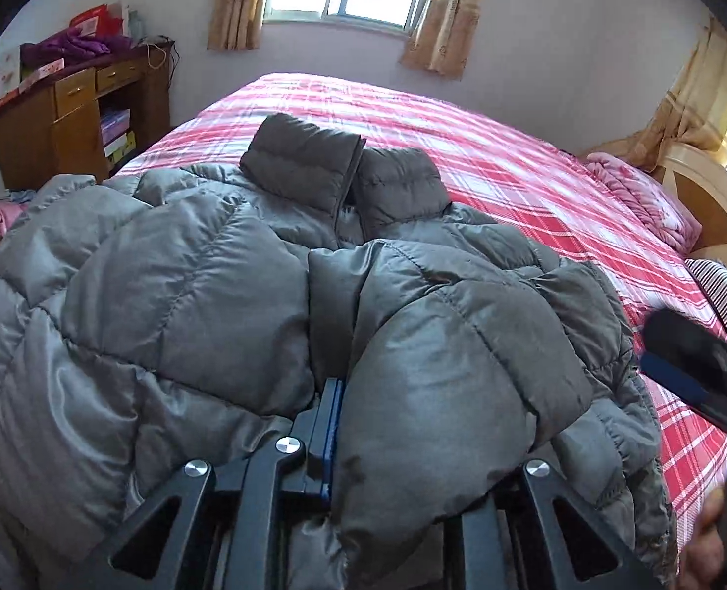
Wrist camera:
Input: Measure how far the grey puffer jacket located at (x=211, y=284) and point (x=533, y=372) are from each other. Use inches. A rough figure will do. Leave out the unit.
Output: 6
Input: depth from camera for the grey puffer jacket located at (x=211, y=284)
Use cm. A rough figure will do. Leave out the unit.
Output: 13
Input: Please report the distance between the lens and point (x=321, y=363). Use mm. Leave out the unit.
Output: 135
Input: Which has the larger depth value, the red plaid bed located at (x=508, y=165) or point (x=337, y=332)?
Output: red plaid bed located at (x=508, y=165)
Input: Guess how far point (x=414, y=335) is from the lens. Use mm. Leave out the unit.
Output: 96
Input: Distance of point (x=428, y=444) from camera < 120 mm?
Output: yes
